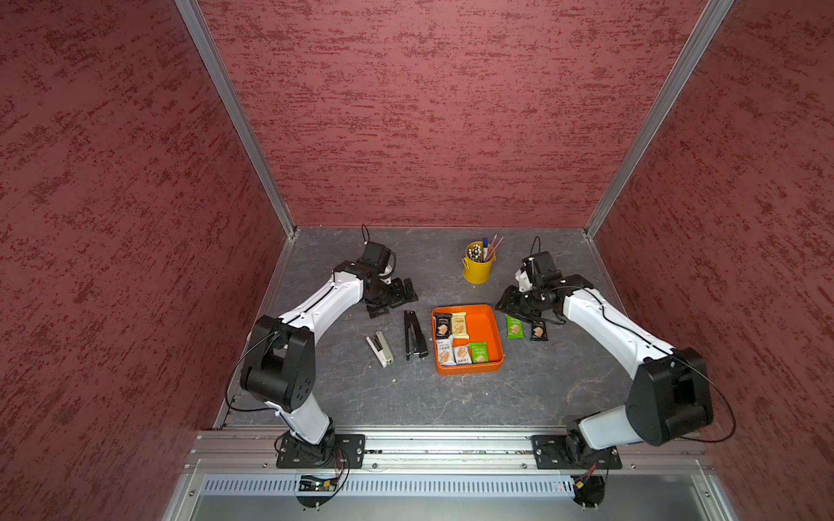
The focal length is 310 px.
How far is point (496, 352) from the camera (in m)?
0.920
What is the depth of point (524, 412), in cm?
81.9
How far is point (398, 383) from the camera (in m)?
0.862
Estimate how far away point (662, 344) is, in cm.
47.3
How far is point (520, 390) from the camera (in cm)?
85.4
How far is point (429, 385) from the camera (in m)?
0.861
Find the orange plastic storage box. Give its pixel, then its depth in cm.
(467, 337), 94.0 cm
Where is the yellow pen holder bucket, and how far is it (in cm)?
(476, 272), 104.1 cm
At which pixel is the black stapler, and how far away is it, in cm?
(415, 344), 91.3 cm
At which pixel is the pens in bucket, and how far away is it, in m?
(483, 253), 1.045 m
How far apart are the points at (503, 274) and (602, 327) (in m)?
0.581
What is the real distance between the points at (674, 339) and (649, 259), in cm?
24.0
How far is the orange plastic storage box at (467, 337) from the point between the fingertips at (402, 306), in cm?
21.8
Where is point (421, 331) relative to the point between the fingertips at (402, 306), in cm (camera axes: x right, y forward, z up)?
5.4, 4.6, -8.3
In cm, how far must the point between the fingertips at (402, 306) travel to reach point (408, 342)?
11.1
